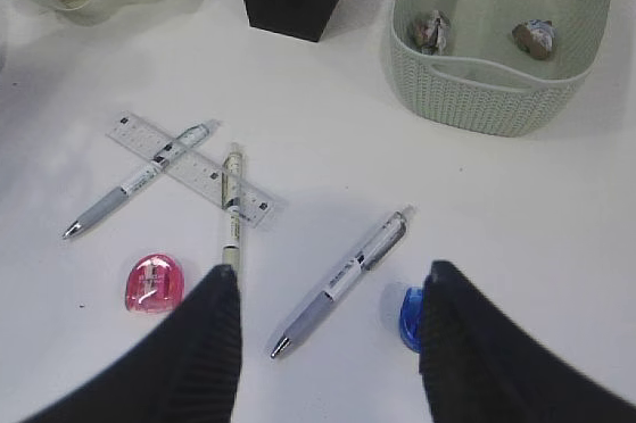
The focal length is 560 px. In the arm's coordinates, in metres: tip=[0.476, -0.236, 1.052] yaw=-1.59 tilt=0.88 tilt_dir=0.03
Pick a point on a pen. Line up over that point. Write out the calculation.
Pen: at (381, 242)
Spot straight below the gripper: (344, 382)
Error right in the picture: about 0.030 m
Error up in the picture: about 0.096 m
Picture right, in the arm's axes = (cos(yaw), sin(yaw)) = (cos(-1.59), sin(-1.59)) = (-0.019, -1.000)
Picture up, in the arm's axes = (-sin(yaw), cos(yaw)) = (1.000, -0.019)
Move = error right * picture right + error up * picture up = 0.030 * (-0.019, -1.000) + 0.096 * (1.000, -0.019) = (0.095, -0.032) m
Target = tip + move = (0.476, -0.236) + (0.095, -0.032) = (0.571, -0.268) m
Length of the move = sqrt(0.095^2 + (-0.032)^2) = 0.100 m
Lined up before moving (within 0.02 m)? 0.100 >= 0.02, so no
